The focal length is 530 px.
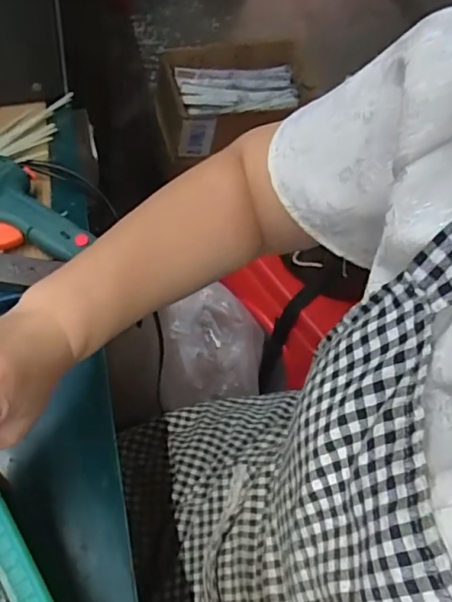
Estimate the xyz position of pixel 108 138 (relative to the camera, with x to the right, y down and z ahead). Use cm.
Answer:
(-32.8, -42.0, 141.3)

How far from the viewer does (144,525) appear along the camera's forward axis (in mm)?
481

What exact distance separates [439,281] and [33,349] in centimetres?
19.9

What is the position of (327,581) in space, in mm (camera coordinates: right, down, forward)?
(46, 136, 252)

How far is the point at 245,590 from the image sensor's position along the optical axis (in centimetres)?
38.6

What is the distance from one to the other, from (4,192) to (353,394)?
14.02 inches

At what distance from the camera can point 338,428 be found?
0.266 m

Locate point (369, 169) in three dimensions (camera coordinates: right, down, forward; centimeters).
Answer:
(7.0, -6.6, 31.1)

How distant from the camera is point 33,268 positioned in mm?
447

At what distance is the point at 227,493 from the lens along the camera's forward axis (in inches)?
19.14

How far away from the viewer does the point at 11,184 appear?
0.465 meters

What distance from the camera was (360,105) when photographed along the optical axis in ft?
1.079

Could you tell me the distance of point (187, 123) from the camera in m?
1.237

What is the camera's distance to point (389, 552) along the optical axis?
0.212m

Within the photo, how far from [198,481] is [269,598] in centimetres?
18.3

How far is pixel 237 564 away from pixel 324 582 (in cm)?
16.4

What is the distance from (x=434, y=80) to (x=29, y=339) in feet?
0.743
